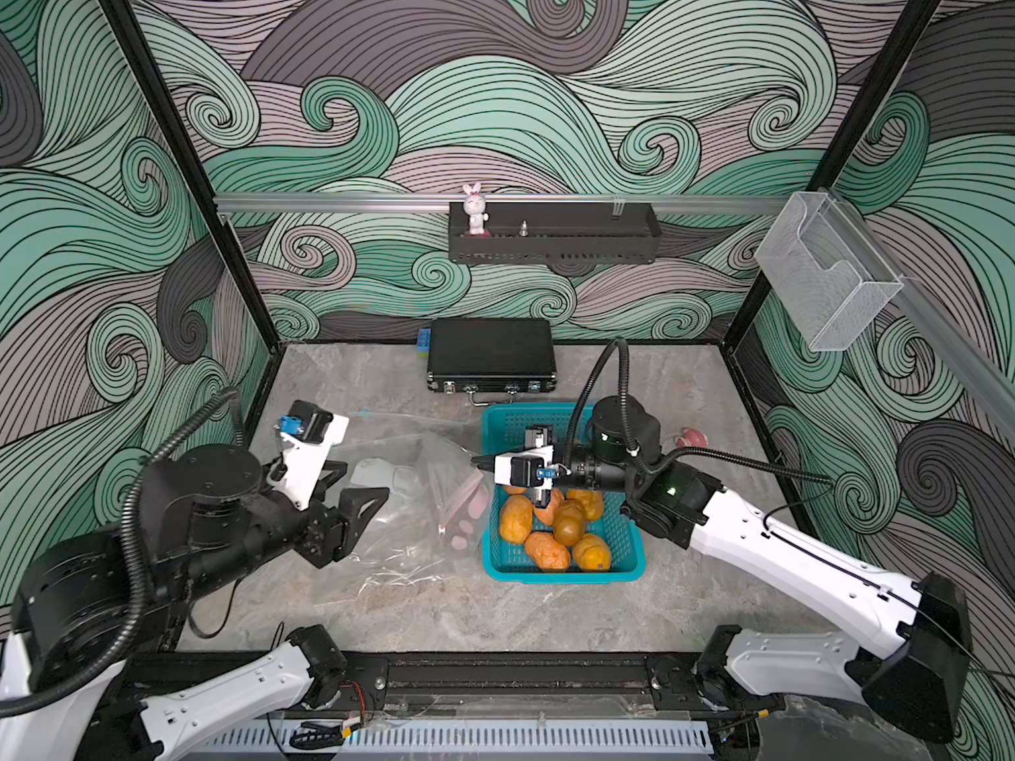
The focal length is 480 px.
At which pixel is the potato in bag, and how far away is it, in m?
(569, 523), 0.836 m
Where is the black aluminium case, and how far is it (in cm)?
(457, 346), 116.6 cm
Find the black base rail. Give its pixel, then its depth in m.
(416, 681), 0.760 m
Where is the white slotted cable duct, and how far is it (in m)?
(359, 737), 0.708 m
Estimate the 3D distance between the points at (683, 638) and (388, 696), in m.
0.48
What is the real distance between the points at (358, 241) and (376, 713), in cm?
88.3
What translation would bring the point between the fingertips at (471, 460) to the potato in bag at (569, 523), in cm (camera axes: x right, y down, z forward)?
16.5, 14.4, 20.6
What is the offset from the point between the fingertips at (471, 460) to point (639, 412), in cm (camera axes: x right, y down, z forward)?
18.4, -6.9, -10.7
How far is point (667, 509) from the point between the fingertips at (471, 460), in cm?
24.4
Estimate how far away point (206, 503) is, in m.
0.33
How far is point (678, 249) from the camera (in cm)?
107.5
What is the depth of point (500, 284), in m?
1.16
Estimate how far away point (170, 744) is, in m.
0.47
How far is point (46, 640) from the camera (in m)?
0.31
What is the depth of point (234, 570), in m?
0.38
